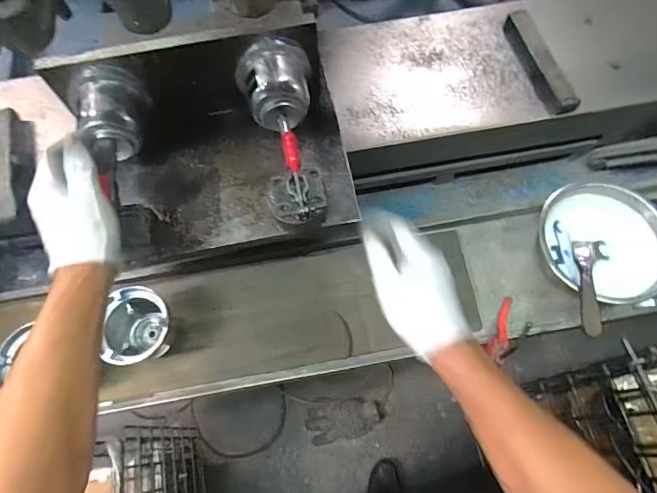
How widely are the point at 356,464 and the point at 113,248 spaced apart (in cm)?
109.7

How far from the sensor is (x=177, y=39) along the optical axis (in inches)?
19.93

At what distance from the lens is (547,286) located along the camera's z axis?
2.011 feet

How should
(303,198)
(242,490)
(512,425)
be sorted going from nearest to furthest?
1. (512,425)
2. (303,198)
3. (242,490)

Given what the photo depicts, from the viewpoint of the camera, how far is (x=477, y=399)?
368 mm

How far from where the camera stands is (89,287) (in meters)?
0.36

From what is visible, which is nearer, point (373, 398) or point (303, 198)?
point (303, 198)

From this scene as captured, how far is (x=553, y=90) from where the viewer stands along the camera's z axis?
0.62 meters

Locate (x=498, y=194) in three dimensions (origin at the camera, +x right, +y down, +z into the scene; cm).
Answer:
(29.4, -9.0, 74.8)

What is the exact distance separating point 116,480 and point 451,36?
958mm

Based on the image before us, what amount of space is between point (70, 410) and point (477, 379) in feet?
1.07

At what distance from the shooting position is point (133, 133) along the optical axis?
1.656 ft

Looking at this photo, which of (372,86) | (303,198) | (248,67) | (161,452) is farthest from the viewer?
(161,452)

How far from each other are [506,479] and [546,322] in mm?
294

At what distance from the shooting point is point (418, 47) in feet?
2.27

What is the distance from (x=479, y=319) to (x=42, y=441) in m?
0.51

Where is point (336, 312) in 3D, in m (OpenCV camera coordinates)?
(0.011, 0.092, 0.606)

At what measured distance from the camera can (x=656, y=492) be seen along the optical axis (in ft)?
1.74

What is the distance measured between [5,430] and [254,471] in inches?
40.96

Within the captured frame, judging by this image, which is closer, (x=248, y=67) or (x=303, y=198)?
(x=303, y=198)

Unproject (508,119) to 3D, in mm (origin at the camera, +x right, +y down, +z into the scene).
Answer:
(265, -186, 634)

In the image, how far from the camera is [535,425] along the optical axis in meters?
0.35

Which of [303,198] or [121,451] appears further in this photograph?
[121,451]
